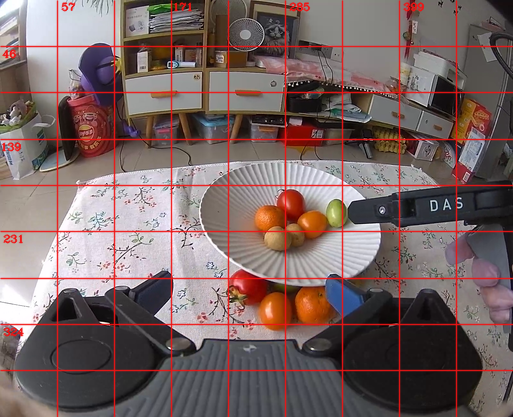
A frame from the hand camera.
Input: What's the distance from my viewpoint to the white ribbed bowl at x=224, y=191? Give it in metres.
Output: roughly 0.296 m
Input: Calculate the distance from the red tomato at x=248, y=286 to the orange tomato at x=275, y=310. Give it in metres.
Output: roughly 0.032 m
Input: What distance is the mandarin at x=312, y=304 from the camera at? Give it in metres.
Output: roughly 0.192 m
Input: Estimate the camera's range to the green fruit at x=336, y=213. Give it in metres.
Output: roughly 0.267 m
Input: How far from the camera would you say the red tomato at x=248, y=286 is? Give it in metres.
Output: roughly 0.206 m
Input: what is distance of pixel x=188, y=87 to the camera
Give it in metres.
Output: roughly 0.938 m
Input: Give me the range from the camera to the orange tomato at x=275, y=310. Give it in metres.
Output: roughly 0.195 m
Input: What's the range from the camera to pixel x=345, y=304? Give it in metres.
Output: roughly 0.105 m
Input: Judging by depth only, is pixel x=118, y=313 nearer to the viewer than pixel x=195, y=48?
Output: yes
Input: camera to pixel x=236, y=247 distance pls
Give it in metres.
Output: roughly 0.231 m
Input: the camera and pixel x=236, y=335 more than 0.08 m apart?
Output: yes
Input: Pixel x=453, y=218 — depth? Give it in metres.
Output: roughly 0.097 m
